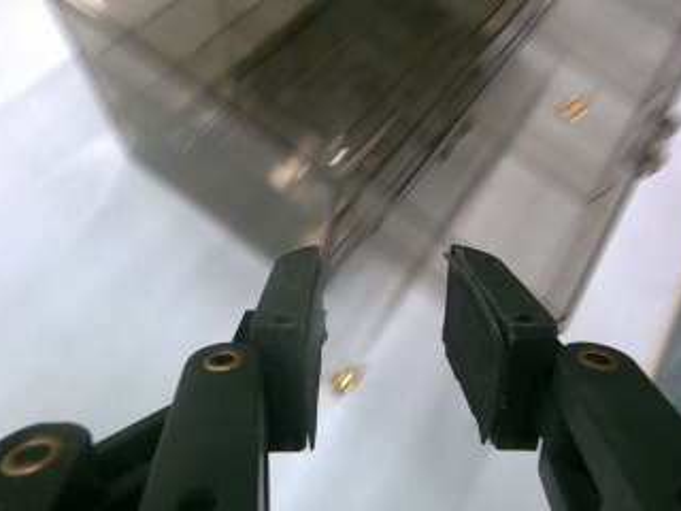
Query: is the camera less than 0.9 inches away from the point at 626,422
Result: No.
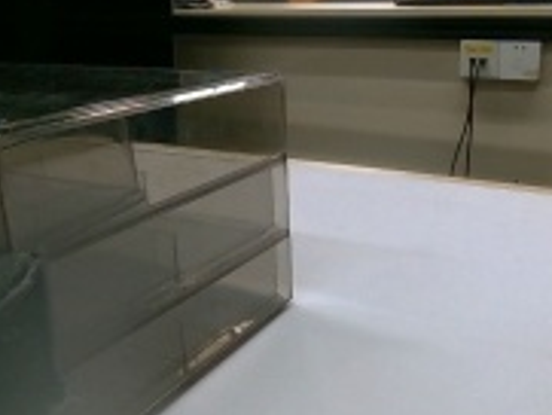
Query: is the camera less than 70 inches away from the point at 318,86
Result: Yes.
